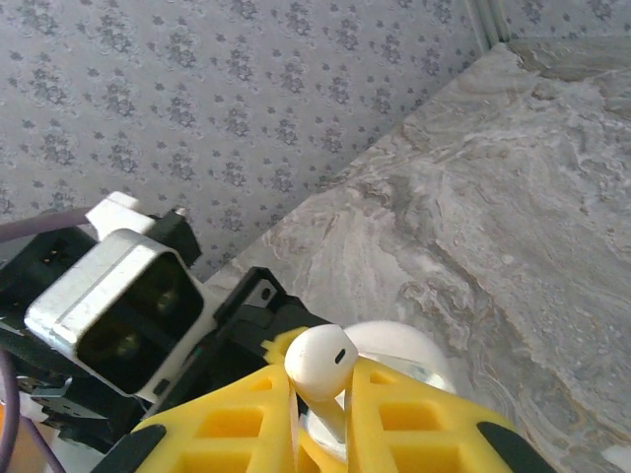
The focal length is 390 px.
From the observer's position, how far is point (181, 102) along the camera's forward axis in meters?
0.59

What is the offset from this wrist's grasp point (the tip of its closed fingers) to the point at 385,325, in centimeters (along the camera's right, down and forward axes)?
(2.0, -0.8, 2.4)

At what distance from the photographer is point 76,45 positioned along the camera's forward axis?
0.52 m

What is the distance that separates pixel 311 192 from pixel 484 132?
32.2cm

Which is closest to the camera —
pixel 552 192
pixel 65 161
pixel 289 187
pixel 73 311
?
pixel 73 311

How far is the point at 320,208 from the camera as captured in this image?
0.62 meters

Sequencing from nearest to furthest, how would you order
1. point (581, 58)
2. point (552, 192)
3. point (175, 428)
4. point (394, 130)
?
point (175, 428) < point (552, 192) < point (581, 58) < point (394, 130)

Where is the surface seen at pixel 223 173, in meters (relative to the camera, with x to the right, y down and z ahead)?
(-0.160, -0.108, 0.657)

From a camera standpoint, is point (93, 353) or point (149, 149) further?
point (149, 149)

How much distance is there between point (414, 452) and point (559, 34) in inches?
29.42

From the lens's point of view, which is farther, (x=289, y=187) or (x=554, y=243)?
(x=289, y=187)

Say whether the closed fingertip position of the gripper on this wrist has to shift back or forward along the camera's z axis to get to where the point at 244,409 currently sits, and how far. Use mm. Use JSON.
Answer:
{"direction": "back", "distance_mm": 22}

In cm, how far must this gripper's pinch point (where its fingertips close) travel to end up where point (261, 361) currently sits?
6.7

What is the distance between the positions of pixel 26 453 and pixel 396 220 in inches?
22.70

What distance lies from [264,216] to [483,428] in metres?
0.67

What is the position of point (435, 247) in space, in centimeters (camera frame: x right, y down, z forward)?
(13.3, 1.2, 43.1)

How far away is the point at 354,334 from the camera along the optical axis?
12.1cm

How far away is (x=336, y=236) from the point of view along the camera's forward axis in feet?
1.79

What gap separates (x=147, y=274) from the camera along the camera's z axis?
117 millimetres

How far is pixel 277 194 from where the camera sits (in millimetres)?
707

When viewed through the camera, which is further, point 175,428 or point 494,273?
point 494,273

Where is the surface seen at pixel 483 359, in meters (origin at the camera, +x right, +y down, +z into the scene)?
(0.139, 0.102, 0.318)

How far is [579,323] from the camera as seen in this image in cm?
29.6

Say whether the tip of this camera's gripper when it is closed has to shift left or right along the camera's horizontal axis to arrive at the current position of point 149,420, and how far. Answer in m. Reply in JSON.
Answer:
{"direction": "left", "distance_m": 0.030}

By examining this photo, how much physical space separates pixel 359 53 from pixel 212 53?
9.60 inches

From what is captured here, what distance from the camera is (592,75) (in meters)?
0.48

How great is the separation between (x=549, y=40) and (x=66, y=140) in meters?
0.74
